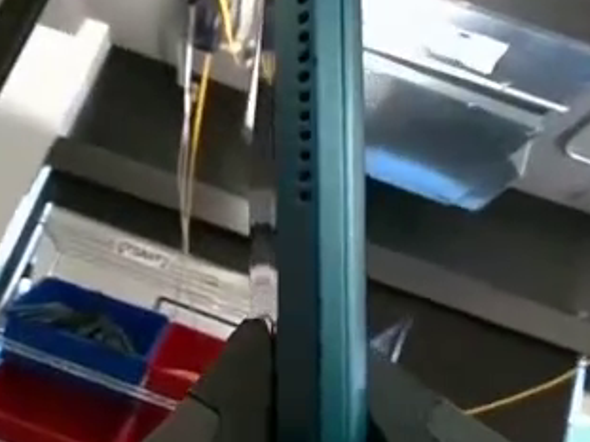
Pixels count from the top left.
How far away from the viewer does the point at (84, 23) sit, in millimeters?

3183 millimeters, roughly.

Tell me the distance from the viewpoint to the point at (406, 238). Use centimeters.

Its depth is about 339.0 centimeters.

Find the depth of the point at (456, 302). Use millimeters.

It's roughly 3363 millimeters from the lens.

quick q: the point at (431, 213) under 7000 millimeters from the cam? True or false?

True.

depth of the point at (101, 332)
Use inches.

About 101.8 inches from the camera.

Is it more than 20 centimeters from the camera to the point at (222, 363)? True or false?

False.

